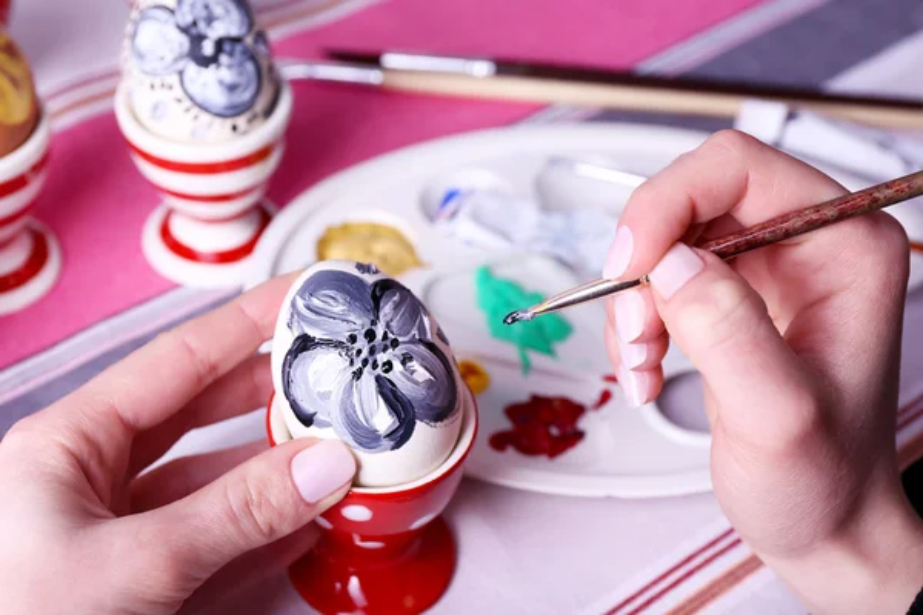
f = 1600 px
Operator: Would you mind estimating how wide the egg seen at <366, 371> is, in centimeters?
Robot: 4.2 cm
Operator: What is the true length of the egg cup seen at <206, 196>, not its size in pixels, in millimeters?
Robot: 66 mm
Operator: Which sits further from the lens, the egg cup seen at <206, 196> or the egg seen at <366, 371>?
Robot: the egg cup
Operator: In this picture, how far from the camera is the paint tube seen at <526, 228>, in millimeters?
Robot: 502 mm
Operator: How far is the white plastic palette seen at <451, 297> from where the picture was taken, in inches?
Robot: 18.8 in
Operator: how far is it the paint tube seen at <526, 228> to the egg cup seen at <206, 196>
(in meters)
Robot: 0.101 m
